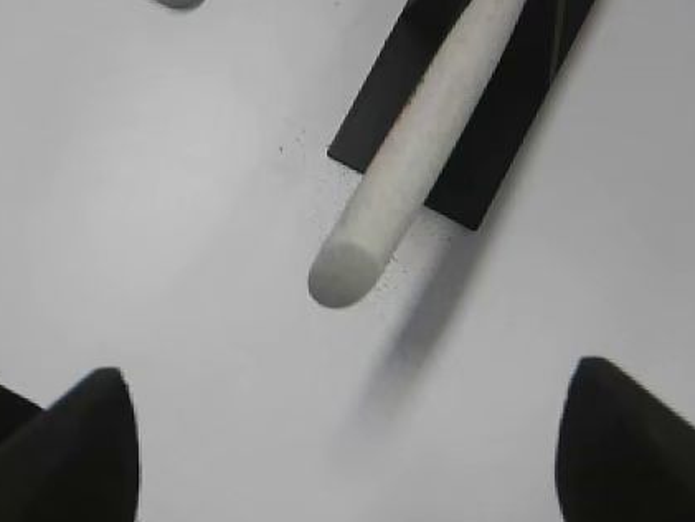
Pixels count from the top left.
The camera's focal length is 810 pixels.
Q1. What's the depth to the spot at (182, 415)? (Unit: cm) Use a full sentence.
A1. From the lens, the spot at (182, 415) is about 36.5 cm away.

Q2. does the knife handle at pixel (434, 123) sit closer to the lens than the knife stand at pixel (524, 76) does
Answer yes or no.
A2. yes

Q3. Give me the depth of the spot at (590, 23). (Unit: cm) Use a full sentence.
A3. The camera is separated from the spot at (590, 23) by 38.4 cm.

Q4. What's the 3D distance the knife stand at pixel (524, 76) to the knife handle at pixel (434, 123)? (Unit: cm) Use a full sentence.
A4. distance from the knife stand at pixel (524, 76) to the knife handle at pixel (434, 123) is roughly 16.5 cm

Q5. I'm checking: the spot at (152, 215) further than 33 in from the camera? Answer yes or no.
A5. no

